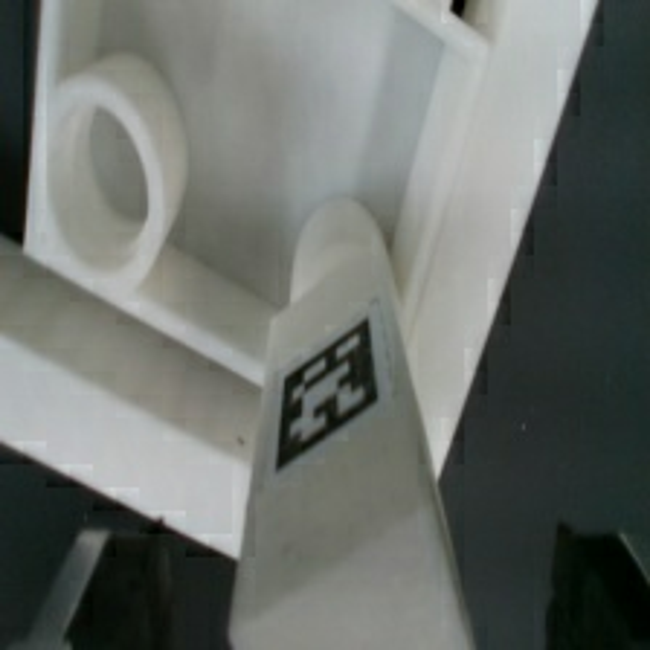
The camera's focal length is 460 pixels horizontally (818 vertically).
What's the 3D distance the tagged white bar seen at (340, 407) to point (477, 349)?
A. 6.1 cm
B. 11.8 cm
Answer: A.
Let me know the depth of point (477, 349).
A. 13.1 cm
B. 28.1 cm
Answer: A.
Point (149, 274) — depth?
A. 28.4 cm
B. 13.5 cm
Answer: B.
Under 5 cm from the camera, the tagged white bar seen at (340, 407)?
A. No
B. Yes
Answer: A.
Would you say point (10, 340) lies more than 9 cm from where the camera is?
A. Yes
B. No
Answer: A.
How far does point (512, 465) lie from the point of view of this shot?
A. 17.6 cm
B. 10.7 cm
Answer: A.
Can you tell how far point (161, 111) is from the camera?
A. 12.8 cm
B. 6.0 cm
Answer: A.
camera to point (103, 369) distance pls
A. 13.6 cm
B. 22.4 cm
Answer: A.
